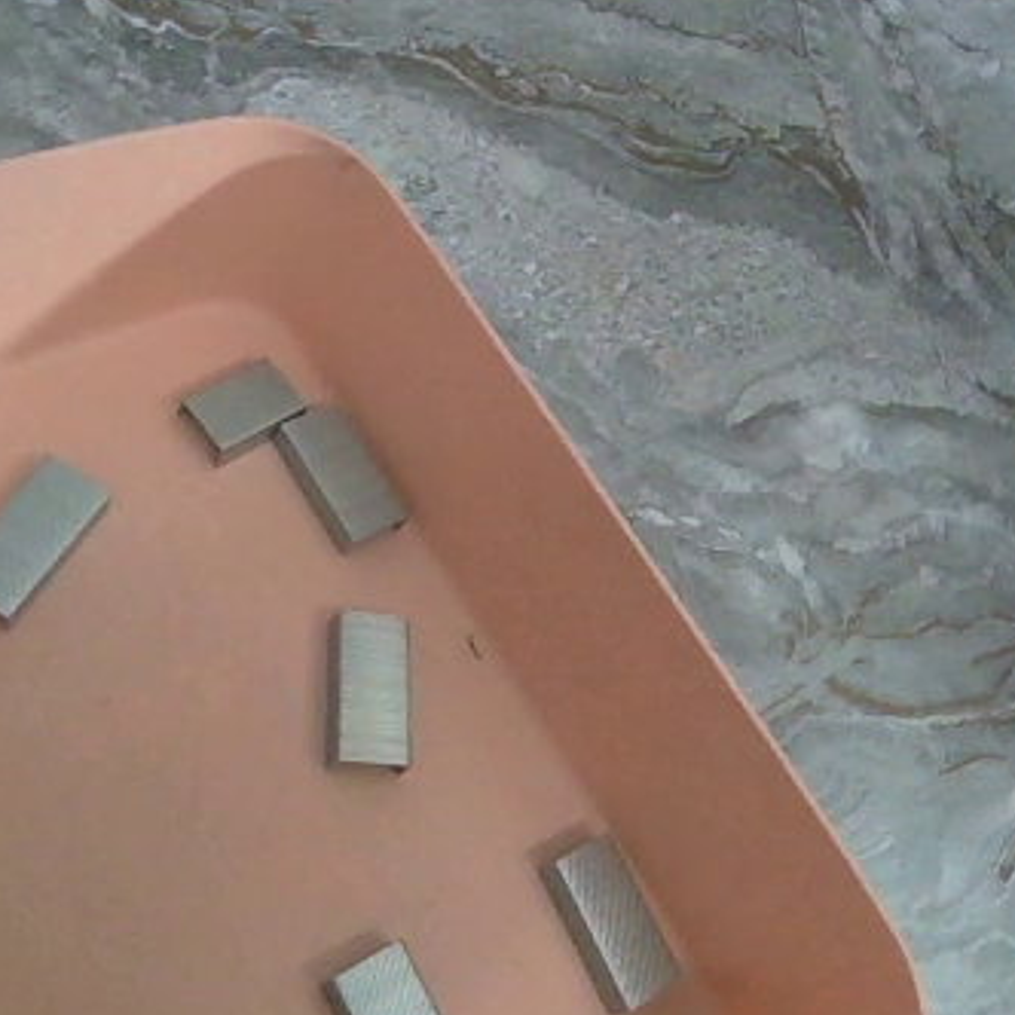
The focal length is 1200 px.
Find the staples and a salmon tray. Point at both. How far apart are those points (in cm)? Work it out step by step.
Staples: at (374, 692), depth: about 19.9 cm
Salmon tray: at (139, 775), depth: about 18.3 cm
Gap in the image plane: about 3.6 cm
Depth gap = 19.9 - 18.3 = 1.6 cm
Straight-line distance = sqrt(gap in the image plane^2 + depth gap^2) = sqrt(3.6^2 + 1.6^2) = 3.9 cm
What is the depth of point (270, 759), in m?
0.192
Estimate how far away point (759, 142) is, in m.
0.317
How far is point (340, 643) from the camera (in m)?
0.201
